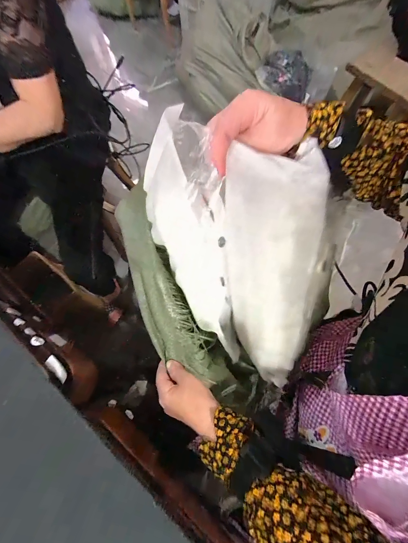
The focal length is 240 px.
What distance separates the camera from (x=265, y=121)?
24.1 centimetres

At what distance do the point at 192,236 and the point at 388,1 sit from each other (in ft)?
5.507

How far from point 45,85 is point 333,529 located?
80.6 centimetres

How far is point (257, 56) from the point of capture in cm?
138.5

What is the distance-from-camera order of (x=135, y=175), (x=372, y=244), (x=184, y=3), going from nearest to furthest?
1. (x=135, y=175)
2. (x=372, y=244)
3. (x=184, y=3)

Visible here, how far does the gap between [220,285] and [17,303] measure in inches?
12.27

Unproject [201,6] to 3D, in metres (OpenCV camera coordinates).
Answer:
(-0.019, -1.815, 1.627)

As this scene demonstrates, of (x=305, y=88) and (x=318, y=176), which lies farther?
(x=305, y=88)

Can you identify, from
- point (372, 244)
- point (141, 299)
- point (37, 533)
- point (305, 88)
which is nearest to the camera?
point (37, 533)

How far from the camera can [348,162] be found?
0.974 ft

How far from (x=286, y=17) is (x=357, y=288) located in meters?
1.468

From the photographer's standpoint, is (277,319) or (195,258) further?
(195,258)

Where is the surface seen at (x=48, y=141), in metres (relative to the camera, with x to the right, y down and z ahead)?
(-0.411, -0.344, 0.630)

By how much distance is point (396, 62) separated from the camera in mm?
1058

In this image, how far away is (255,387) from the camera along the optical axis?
0.415m

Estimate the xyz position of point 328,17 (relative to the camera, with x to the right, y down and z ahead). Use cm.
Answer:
(59.4, -121.4, 113.7)

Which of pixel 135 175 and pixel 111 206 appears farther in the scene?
pixel 111 206

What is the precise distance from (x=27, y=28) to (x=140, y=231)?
424 millimetres

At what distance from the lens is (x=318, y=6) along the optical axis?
1216 millimetres

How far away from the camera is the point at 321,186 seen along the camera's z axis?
0.245 m

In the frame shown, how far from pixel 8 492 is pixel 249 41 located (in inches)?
73.94

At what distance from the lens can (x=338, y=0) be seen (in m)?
1.137

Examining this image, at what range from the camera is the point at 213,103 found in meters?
1.431
